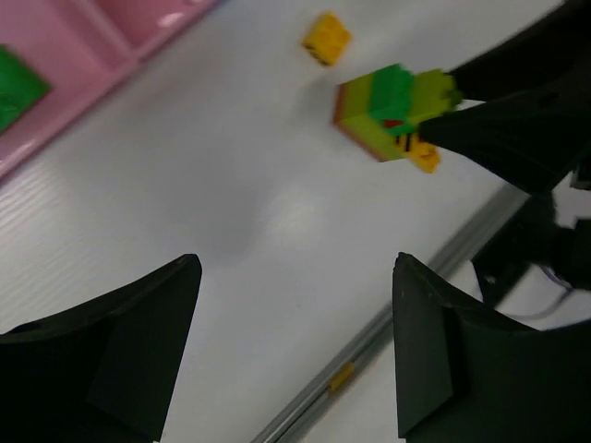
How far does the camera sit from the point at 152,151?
269 mm

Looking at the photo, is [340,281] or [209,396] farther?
[340,281]

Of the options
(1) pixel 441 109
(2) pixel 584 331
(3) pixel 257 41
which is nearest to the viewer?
(2) pixel 584 331

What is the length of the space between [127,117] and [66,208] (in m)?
0.08

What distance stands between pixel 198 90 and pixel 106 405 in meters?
0.24

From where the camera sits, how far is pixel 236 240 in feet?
1.04

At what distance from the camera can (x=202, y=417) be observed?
332mm

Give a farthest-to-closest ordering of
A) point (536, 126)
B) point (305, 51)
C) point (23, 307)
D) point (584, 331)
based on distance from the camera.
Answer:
point (305, 51) → point (23, 307) → point (536, 126) → point (584, 331)

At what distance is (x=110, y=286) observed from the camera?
0.27m

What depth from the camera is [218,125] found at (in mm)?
290

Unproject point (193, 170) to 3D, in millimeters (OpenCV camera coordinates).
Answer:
(-81, -43, 286)

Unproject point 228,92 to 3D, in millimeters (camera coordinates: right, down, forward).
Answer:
(-53, -105, 288)

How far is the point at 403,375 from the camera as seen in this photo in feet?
0.39

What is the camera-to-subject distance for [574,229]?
45.3 centimetres

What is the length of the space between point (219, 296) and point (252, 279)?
0.110 feet

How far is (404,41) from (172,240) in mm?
300

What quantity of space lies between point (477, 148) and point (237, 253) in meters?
0.20

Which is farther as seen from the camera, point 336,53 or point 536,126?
point 336,53

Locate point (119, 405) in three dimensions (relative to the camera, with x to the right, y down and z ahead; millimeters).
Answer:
(-44, 45, 89)

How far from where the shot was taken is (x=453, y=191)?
45.3 centimetres

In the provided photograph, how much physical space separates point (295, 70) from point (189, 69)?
9.2 cm

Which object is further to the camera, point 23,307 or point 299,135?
point 299,135

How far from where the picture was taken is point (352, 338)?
1.347 ft
